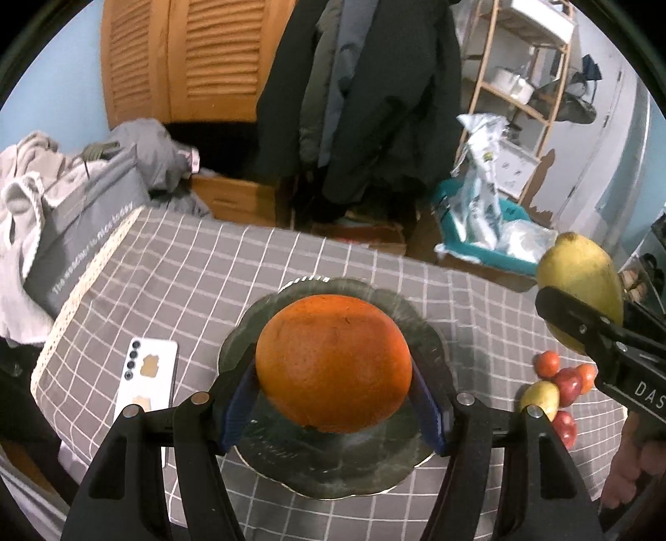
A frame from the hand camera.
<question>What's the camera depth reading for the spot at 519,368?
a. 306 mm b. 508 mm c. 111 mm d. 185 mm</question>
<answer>a</answer>
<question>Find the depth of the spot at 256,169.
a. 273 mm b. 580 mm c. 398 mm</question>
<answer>b</answer>
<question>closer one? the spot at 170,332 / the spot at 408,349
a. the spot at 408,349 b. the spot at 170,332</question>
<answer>a</answer>
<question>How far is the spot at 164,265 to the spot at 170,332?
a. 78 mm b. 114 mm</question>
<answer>b</answer>
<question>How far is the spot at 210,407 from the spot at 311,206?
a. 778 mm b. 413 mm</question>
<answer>a</answer>
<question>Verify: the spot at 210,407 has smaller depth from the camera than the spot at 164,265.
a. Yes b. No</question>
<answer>a</answer>
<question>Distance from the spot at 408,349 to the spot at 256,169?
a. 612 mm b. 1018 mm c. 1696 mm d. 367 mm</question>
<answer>a</answer>
